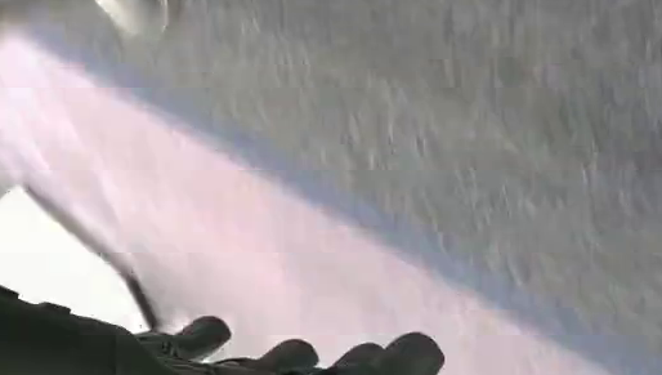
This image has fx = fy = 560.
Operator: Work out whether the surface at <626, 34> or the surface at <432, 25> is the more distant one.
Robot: surface at <432, 25>
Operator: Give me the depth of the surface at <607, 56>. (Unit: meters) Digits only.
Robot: 0.636
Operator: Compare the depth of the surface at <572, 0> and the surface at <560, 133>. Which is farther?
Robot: surface at <560, 133>
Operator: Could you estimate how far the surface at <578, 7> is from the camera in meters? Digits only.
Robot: 0.626
